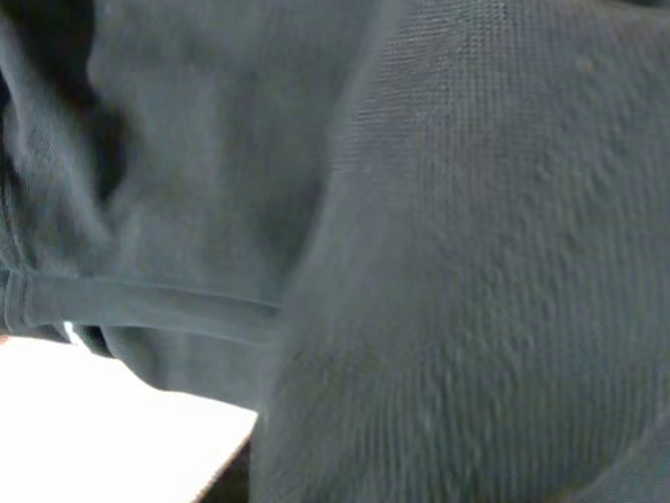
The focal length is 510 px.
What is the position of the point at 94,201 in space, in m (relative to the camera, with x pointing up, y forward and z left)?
(0.016, 0.162, 0.076)

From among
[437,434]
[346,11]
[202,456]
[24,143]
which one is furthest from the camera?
[202,456]

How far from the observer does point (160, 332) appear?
201mm

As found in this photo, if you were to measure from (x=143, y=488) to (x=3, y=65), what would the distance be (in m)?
0.229

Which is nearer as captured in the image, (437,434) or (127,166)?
(437,434)

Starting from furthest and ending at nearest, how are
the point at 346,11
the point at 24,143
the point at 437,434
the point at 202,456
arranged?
the point at 202,456 → the point at 24,143 → the point at 346,11 → the point at 437,434

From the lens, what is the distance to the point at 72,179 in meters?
0.163

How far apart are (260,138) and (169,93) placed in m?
0.035

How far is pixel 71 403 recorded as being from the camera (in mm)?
285

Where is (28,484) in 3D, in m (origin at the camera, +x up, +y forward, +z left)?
(-0.157, 0.346, 0.206)

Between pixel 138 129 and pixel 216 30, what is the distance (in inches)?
1.58

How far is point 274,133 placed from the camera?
0.158 m

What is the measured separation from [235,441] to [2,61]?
0.176m

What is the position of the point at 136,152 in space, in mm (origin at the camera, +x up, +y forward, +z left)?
(32, 165, 63)

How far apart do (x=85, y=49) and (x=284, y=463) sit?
0.508 ft

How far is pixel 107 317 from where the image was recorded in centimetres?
17.8

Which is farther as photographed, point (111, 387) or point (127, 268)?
point (111, 387)

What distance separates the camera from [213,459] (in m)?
0.250

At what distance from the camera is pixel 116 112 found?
166mm

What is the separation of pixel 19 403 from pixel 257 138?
25.7cm

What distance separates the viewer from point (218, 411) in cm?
23.5

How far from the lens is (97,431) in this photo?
28.5 centimetres

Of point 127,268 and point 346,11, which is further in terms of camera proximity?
point 127,268
